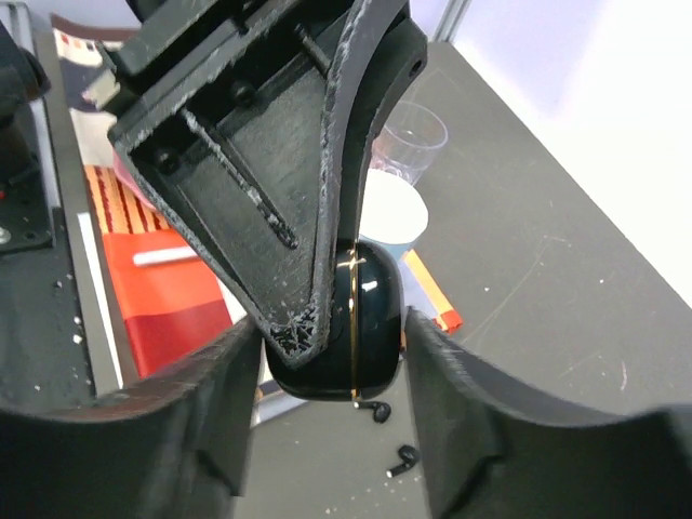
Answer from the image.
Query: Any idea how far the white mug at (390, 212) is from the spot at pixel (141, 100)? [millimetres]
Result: 279 millimetres.
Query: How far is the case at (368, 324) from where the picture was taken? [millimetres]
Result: 131 millimetres.
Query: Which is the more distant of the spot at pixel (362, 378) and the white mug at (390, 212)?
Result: The white mug at (390, 212).
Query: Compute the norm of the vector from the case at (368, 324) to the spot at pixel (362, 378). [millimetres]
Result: 17 millimetres.
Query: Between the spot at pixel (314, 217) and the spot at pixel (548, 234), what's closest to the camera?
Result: The spot at pixel (314, 217).
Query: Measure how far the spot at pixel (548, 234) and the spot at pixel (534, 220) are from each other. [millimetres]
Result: 27 millimetres.
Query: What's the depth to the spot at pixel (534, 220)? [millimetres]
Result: 595 millimetres.
